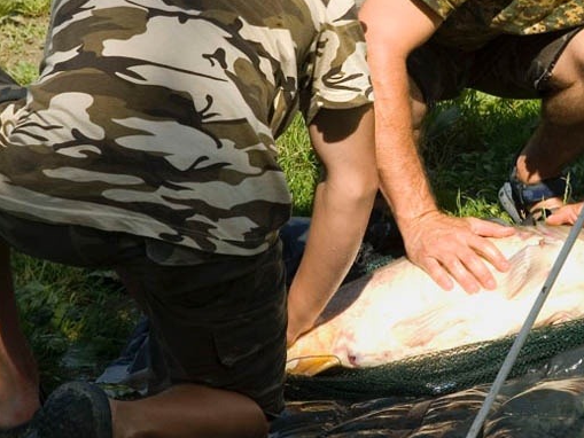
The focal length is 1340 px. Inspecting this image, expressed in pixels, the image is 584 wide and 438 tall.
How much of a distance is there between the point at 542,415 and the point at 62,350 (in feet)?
4.87

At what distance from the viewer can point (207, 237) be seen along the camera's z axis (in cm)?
283

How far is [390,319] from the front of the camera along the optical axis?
3.72m

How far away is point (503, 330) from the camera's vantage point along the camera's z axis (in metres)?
3.64

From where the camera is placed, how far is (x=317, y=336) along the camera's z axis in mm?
3743

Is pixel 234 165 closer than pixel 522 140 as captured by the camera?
Yes

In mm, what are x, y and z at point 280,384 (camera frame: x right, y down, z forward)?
(-26, 400, 3280)

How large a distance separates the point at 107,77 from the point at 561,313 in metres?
1.55

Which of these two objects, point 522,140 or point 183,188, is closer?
point 183,188

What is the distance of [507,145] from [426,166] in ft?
1.18

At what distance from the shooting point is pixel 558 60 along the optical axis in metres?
4.42

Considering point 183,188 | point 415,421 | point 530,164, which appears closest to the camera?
point 183,188

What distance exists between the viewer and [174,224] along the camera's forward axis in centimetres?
282

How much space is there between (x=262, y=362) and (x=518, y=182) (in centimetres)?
176

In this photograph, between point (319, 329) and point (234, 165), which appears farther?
point (319, 329)

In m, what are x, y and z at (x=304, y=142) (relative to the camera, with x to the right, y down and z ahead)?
(0.05, -0.29, 5.05)

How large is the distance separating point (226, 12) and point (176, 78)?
195mm

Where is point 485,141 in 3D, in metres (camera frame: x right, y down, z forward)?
(0.76, -0.30, 5.21)

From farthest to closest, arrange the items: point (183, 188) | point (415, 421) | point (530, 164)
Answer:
1. point (530, 164)
2. point (415, 421)
3. point (183, 188)

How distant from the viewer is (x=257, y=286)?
9.97ft

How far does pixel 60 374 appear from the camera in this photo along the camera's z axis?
12.8ft

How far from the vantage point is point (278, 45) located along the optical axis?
2935 millimetres

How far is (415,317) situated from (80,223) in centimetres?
119
